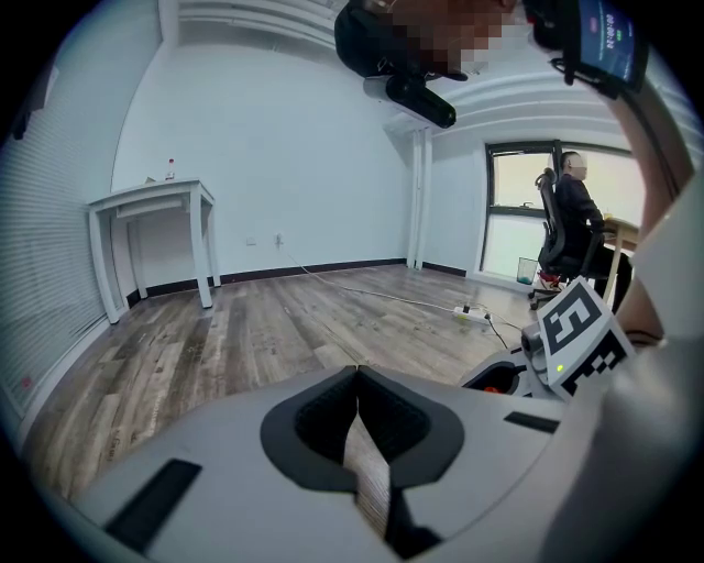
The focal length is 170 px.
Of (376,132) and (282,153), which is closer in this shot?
(282,153)

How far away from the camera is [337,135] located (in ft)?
4.62

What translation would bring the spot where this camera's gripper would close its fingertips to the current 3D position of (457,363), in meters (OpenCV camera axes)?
(0.331, 0.223, 0.358)

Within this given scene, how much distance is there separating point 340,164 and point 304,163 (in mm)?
395

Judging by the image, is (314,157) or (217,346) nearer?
(217,346)

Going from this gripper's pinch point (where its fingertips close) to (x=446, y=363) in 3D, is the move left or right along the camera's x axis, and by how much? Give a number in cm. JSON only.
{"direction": "right", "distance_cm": 29.1}

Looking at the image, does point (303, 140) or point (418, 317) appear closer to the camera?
point (418, 317)

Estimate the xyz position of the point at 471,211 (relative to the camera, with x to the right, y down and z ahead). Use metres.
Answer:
(1.364, -0.811, 1.636)

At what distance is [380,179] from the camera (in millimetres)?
1837

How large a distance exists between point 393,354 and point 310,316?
43.0 centimetres

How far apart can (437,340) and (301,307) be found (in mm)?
676

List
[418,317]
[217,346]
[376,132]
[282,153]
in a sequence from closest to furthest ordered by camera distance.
[217,346]
[418,317]
[282,153]
[376,132]

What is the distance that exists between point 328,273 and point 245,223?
2.912ft

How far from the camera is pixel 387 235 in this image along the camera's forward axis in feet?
6.95

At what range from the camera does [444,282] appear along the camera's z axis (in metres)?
1.51

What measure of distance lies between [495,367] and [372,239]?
1.95 meters

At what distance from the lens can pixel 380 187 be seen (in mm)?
1867

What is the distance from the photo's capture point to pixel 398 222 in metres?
2.17

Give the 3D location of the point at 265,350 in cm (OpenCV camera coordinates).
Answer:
(-31.0, 24.3, 51.0)

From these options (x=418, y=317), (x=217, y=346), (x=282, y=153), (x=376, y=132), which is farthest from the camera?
(x=376, y=132)

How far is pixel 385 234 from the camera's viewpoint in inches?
82.54

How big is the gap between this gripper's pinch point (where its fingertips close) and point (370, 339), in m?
0.53

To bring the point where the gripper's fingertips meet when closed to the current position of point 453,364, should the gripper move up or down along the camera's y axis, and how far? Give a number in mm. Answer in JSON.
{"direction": "down", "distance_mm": 222}

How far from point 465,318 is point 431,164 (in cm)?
212.2

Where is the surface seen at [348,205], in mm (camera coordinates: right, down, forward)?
(-75, -818, 1702)

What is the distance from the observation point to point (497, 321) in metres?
0.74

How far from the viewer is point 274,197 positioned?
50.54 inches
